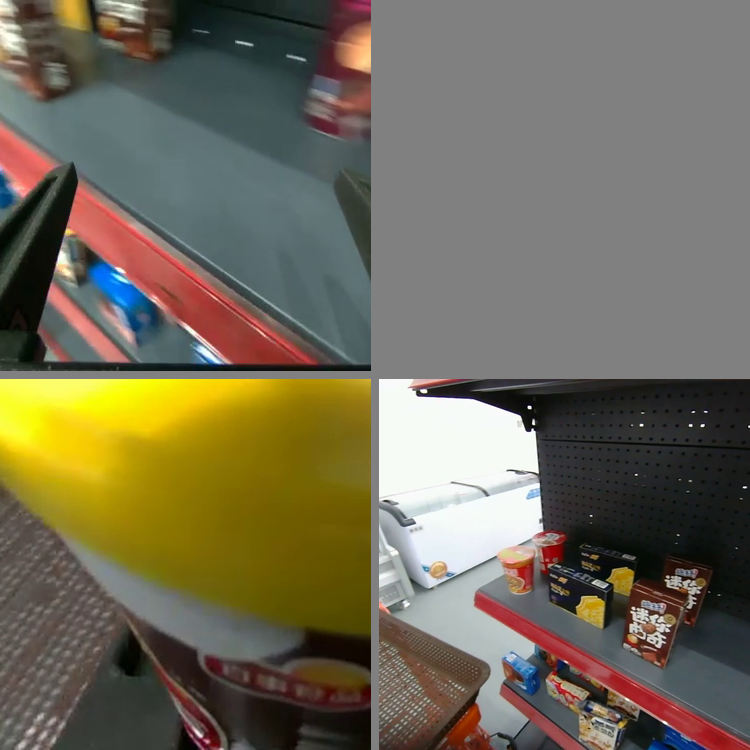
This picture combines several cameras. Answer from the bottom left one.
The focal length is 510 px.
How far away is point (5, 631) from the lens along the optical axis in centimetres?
49.4

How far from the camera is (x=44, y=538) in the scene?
1.821ft

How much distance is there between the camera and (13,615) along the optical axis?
0.504 meters

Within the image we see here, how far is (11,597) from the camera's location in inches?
20.33

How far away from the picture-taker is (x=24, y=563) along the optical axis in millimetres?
540

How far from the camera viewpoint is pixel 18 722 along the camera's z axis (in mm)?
437

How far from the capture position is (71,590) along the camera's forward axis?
20.04 inches

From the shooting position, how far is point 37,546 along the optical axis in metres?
0.551

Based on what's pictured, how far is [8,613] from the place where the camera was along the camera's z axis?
1.657 ft
